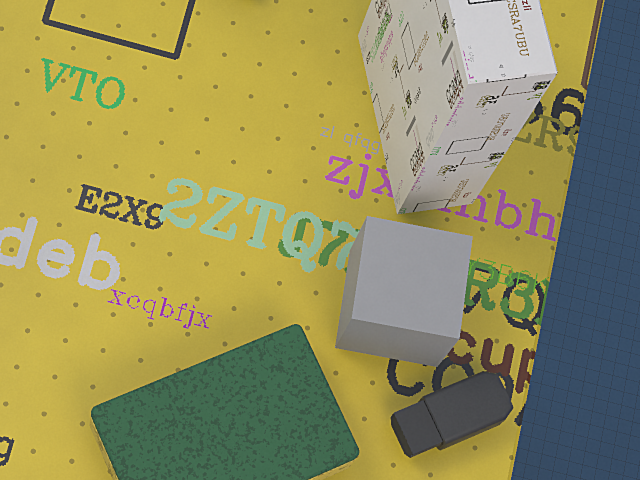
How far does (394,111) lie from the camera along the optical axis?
0.868m

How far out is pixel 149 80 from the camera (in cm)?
89.6

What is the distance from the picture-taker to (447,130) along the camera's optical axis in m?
0.791

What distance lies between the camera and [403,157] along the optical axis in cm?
86.3

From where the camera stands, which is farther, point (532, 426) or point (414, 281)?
point (532, 426)

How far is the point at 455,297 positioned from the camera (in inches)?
32.68

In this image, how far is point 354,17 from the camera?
3.025ft

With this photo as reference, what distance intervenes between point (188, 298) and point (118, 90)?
109 mm

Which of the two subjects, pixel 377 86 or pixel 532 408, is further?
pixel 532 408

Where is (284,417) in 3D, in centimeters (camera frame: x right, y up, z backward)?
(-1.6, -7.9, -82.4)

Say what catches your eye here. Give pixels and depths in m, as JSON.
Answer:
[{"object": "cube", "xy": [404, 292], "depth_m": 0.827}, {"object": "box", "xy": [452, 90], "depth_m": 0.768}]

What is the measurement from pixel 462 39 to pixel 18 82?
24.3cm

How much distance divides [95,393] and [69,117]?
0.444 ft

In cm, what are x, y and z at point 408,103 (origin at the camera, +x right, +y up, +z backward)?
(4.0, 6.2, -84.1)

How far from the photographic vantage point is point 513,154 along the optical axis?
0.911 m

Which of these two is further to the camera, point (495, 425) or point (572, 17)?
point (572, 17)

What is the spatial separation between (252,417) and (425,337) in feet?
0.278

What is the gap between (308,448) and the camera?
82.1cm
